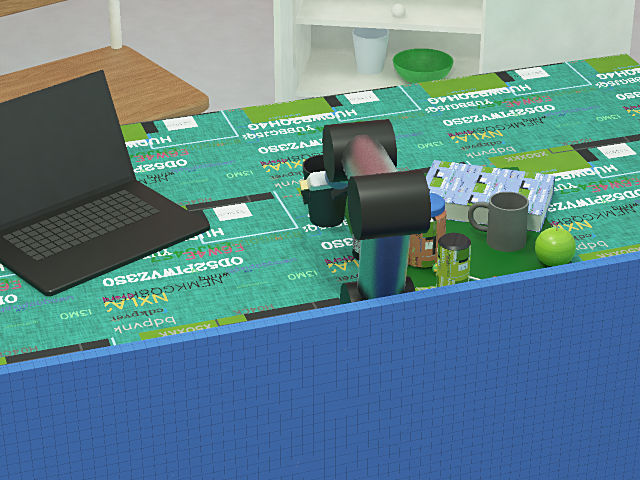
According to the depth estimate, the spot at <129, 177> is 3.00 metres from the camera.
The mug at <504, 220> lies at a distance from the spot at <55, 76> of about 1.45 metres.
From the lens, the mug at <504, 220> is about 2.77 metres away.
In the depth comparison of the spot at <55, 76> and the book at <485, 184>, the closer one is the book at <485, 184>.
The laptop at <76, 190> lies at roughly 2.93 metres from the camera.
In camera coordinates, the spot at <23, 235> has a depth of 2.82 metres.
